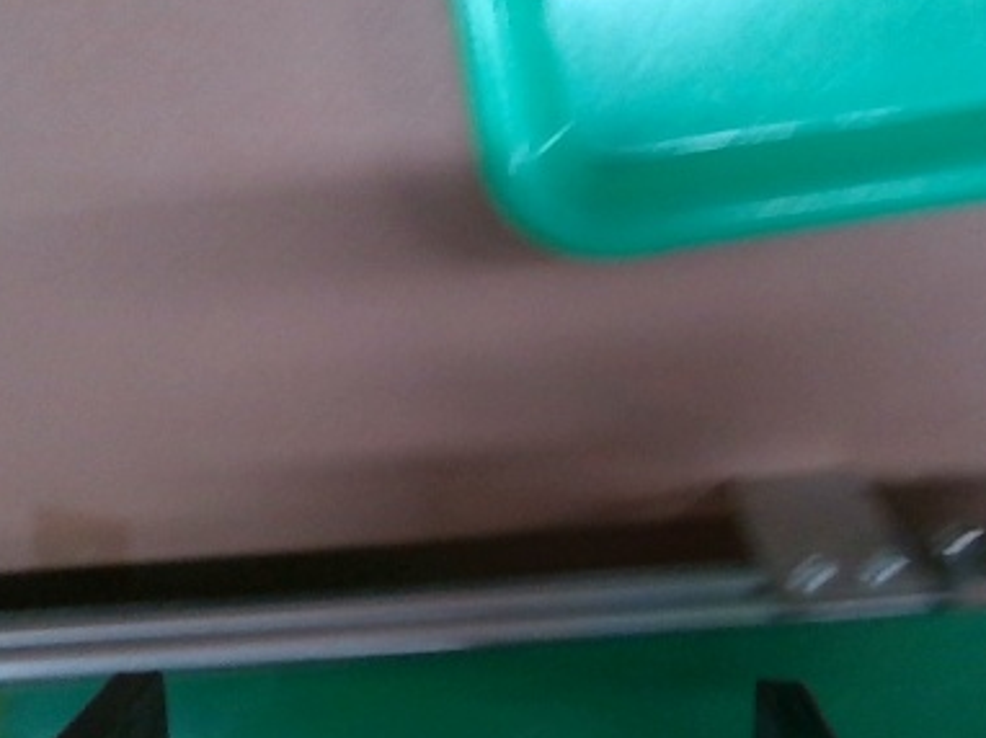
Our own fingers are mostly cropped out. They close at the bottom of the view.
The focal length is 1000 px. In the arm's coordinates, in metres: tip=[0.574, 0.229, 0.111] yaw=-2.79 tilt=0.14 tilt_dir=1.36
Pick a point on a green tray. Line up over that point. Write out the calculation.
Green tray: at (711, 60)
Where the gripper would land: (522, 461)
Gap right in the picture ≈ 0.047 m
Gap up in the picture ≈ 0.106 m
Picture right, in the arm's axes = (cos(yaw), sin(yaw)) = (cos(-2.79), sin(-2.79)) = (-0.939, -0.344)
Picture up, in the arm's axes = (-sin(yaw), cos(yaw)) = (0.344, -0.939)
Move = gap right × picture right + gap up × picture up = 0.047 × (-0.939, -0.344) + 0.106 × (0.344, -0.939) = (-0.008, -0.116) m
Goal = tip + move = (0.574, 0.229) + (-0.008, -0.116) = (0.566, 0.113) m
Length of the move = √((-0.008)² + (-0.116)²) = 0.116 m
Lined up to begin with (within 0.02 m)? 0.116 ≥ 0.02, so no
